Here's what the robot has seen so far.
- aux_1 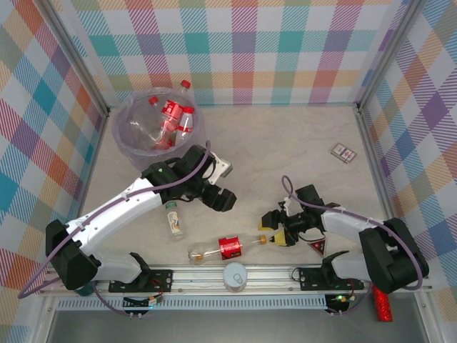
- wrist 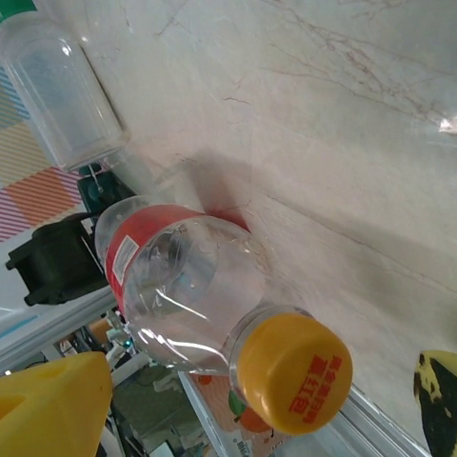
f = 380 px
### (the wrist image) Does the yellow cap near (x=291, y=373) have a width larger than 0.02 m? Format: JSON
{"estimate": true}

